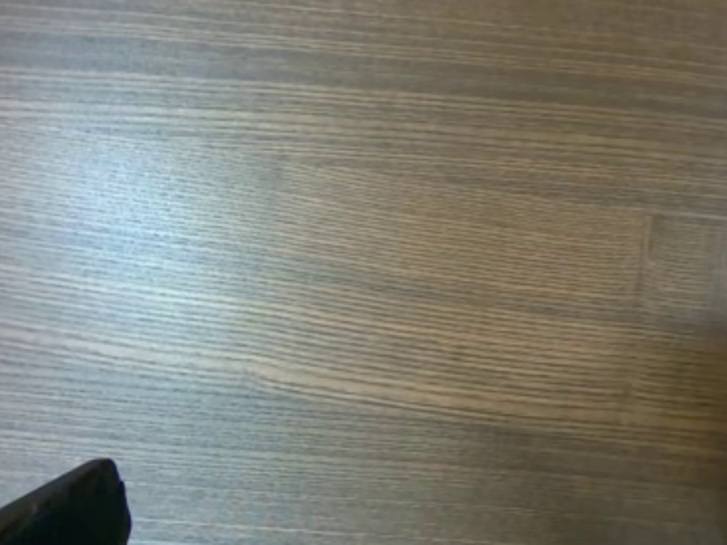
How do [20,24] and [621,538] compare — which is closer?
[621,538]

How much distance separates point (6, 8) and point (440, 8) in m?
0.189

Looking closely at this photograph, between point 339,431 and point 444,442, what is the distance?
0.045 m

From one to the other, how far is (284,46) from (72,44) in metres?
0.092

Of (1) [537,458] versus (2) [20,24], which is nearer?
(1) [537,458]

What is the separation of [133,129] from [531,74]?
17.6 cm

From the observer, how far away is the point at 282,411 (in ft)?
0.920

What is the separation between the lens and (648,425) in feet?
0.883

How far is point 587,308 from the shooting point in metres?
0.273

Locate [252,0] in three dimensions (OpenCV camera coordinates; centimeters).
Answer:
(-4.8, -12.0, 29.0)

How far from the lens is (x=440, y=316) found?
0.910ft

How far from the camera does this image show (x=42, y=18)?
0.296 metres

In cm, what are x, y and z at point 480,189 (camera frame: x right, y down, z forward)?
(5.2, -3.6, 27.9)

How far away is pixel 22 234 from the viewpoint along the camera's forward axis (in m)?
0.292

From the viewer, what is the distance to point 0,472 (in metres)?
0.287

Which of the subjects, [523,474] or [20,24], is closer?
[523,474]

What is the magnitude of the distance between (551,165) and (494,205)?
0.103 ft

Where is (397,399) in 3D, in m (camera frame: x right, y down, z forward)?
(0.015, 0.054, 0.277)

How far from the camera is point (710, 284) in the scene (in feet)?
0.884

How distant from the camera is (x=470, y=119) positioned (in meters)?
0.280

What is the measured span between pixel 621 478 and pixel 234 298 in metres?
0.184
